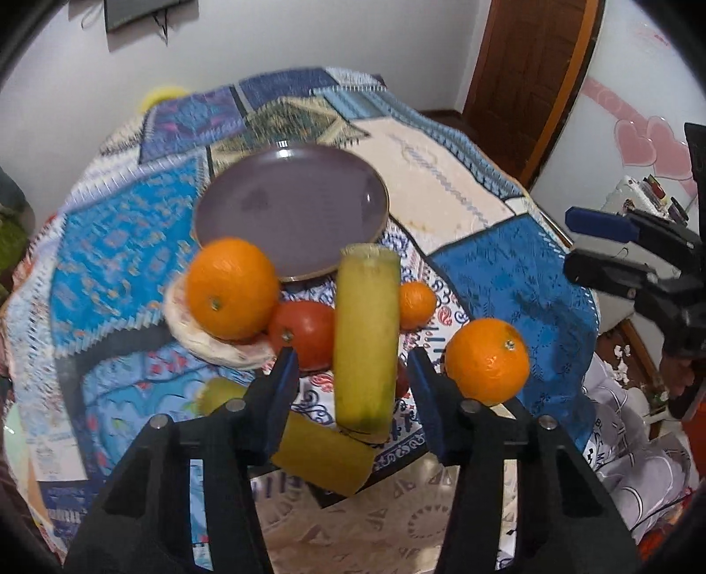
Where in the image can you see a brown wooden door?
(529,71)

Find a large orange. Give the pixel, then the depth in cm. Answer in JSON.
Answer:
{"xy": [232, 287], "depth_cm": 15.0}

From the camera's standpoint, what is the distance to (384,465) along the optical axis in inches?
5.61

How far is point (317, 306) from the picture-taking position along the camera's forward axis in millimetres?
169

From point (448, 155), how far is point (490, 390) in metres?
0.339

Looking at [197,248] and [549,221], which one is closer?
[197,248]

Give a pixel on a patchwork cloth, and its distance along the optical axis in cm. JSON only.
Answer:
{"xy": [123, 230], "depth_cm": 23.0}

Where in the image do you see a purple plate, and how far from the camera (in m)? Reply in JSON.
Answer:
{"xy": [291, 207], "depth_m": 0.260}

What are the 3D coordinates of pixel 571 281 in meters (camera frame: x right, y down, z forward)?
(0.108, -0.002, 0.103)

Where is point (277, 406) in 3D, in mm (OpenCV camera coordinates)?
(-25, 39, 79)

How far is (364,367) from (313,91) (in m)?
0.532

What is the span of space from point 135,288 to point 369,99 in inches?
20.48

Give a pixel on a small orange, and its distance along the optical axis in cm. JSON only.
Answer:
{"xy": [417, 304], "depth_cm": 18.5}

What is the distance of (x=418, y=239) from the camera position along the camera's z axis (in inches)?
10.15

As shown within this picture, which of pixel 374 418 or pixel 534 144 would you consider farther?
pixel 534 144

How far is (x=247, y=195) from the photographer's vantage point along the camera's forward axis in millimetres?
262

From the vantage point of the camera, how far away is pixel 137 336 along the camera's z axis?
176 mm

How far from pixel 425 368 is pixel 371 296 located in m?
0.057

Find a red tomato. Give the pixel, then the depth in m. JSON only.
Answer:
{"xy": [302, 331], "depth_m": 0.161}

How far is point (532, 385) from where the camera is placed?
177 mm

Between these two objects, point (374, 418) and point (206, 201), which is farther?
point (206, 201)

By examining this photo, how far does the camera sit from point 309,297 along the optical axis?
21.2 cm

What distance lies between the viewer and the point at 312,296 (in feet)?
0.698
